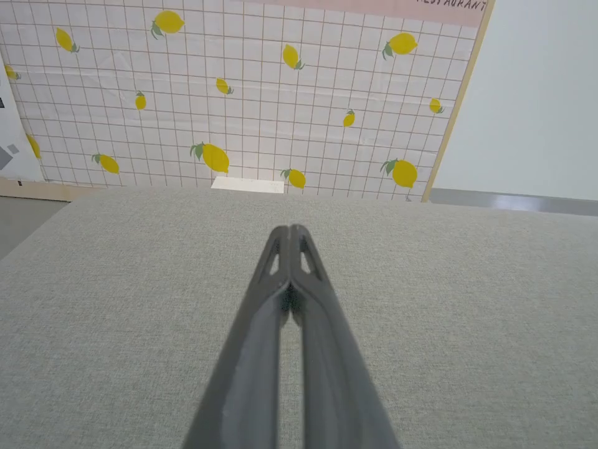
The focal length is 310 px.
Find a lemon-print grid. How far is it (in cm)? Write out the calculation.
Pixel: (83, 119)
Endpoints: (13, 86), (451, 106)
Size in pixels = sqrt((451 - 13)^2 + (106 - 86)^2) = 438 px
Physical size ≈ 123.6 cm
Distance from the camera = focal length * physical size / size in pixels = 310 * 123.6 / 438 = 87.5 cm
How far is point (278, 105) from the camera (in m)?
0.851
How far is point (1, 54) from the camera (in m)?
0.788
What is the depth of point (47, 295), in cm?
26.7
